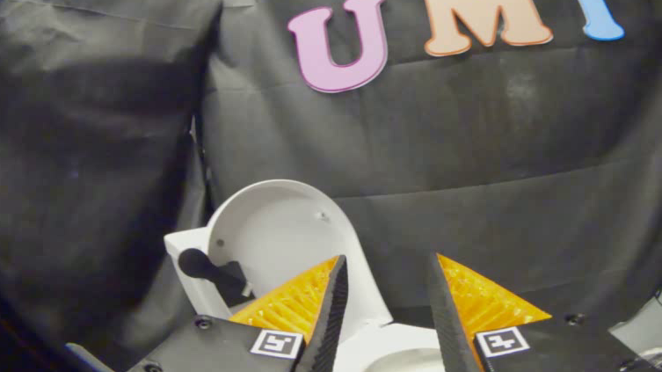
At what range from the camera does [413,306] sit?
688 mm

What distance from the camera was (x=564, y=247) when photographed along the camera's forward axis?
0.518 metres

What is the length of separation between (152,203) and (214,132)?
331mm

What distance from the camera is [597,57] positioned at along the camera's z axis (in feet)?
1.270

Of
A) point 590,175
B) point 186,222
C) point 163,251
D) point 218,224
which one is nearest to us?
point 218,224

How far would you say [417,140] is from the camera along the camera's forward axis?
0.629 meters

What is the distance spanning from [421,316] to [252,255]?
51.4 cm

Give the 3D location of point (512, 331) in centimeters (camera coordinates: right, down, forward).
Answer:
(5.1, 5.5, 6.5)

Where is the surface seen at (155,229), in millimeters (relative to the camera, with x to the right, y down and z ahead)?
(-474, 146, 656)

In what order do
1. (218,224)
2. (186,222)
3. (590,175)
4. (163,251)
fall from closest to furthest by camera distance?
(218,224) → (590,175) → (163,251) → (186,222)

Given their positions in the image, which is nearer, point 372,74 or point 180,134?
point 372,74

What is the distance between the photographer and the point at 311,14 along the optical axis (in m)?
0.685

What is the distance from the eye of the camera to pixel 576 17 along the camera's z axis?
379 mm

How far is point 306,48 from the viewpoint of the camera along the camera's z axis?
721 mm

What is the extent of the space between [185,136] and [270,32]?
0.453 metres

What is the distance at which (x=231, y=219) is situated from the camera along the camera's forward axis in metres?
0.418

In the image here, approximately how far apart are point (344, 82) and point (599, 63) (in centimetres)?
66.0

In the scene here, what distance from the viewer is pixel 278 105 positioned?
77.8cm

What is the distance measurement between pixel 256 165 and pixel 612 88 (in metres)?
0.983

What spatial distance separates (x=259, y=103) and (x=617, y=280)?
1192mm

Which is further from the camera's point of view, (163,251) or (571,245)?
(163,251)

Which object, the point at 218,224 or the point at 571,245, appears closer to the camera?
the point at 218,224

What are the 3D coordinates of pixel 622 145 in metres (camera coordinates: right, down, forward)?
(0.682, -0.080, 0.413)
